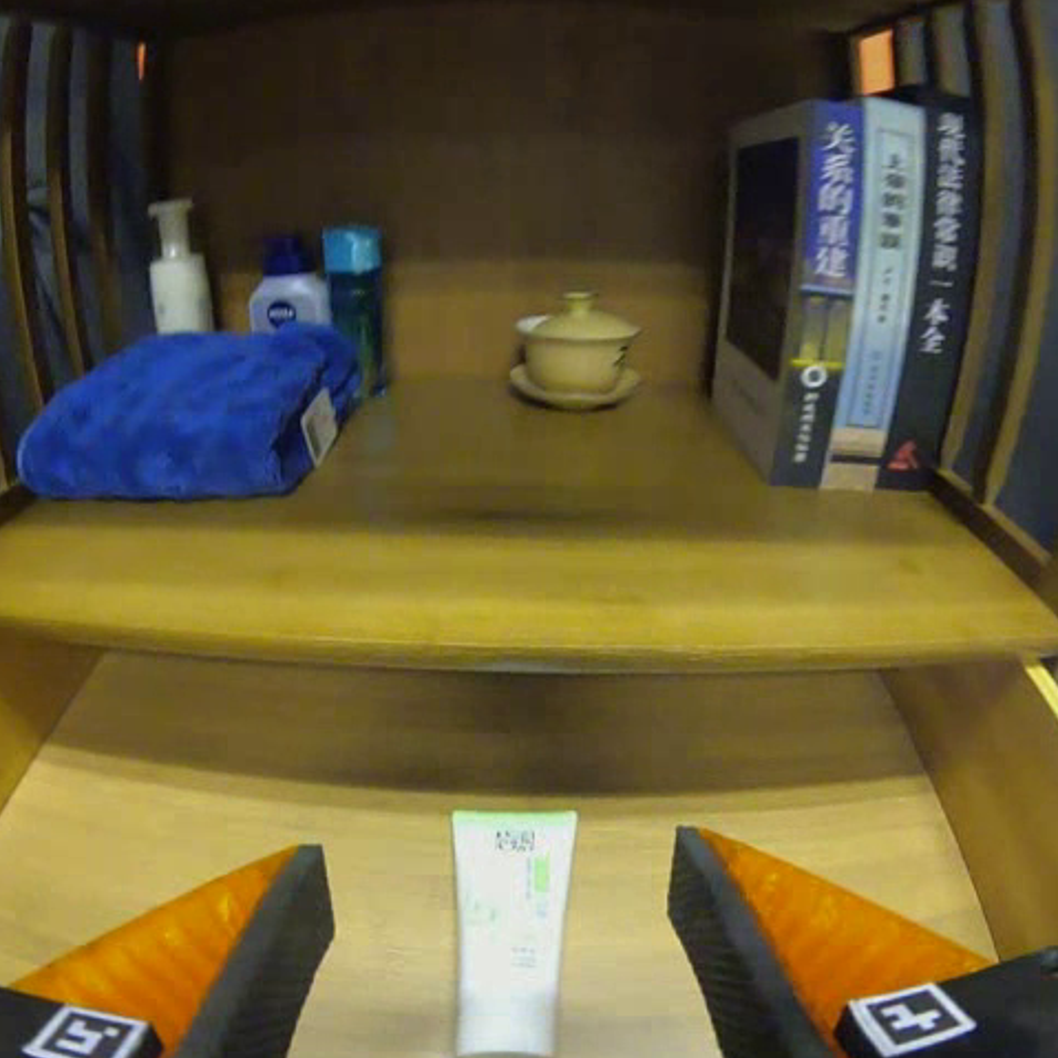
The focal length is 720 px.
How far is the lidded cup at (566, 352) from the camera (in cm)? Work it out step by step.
Real size ≈ 7.6 cm
Edges: (517, 352), (628, 352)
Size in pixels = 628 − 517 = 111 px
Distance = focal length × real size ÷ size in pixels = 720 × 7.6 ÷ 111 = 49.3 cm
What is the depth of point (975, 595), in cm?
28.0
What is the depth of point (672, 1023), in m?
0.229
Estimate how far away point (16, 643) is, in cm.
33.8
